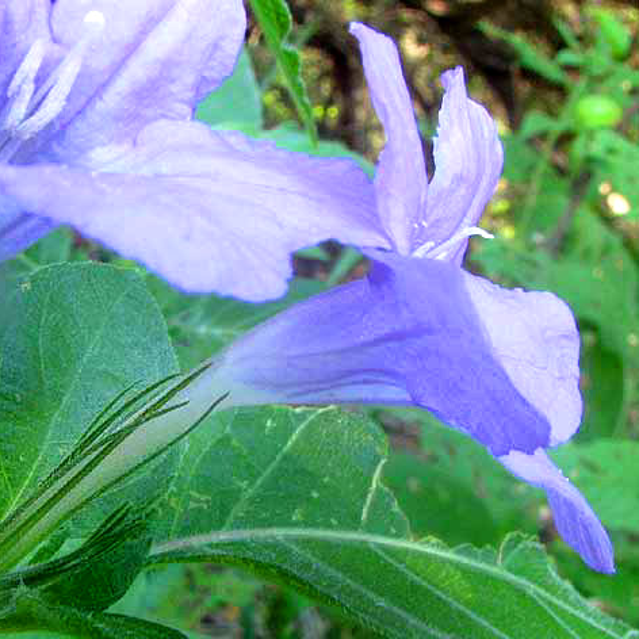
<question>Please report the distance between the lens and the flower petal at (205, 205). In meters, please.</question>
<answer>0.115</answer>
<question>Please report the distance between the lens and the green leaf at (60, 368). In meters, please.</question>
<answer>0.149</answer>
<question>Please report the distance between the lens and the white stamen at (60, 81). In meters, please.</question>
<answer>0.138</answer>
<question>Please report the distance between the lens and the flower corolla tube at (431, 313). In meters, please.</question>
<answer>0.122</answer>
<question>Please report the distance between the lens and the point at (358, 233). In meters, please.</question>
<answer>0.118</answer>
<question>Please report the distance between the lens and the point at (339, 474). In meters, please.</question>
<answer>0.163</answer>
